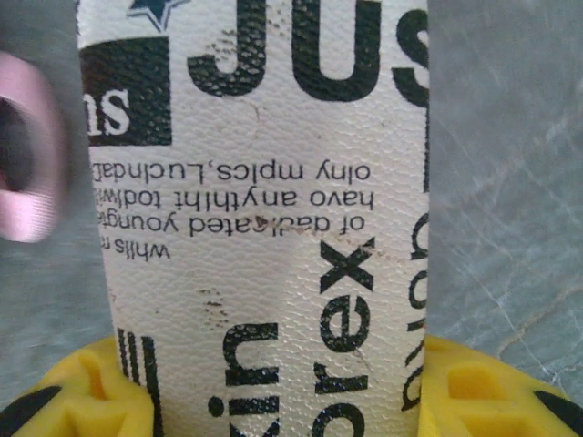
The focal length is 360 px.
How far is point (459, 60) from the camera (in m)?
0.116
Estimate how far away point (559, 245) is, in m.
0.119
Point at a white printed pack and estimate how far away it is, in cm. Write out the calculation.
Pixel: (264, 182)
Edges: (97, 218), (429, 218)
Span in pixels = 429 - 97 = 332 px
Physical span ≈ 5.5 cm
Depth = focal length * physical span / span in pixels = 360 * 5.5 / 332 = 6.0 cm
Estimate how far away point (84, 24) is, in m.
0.053
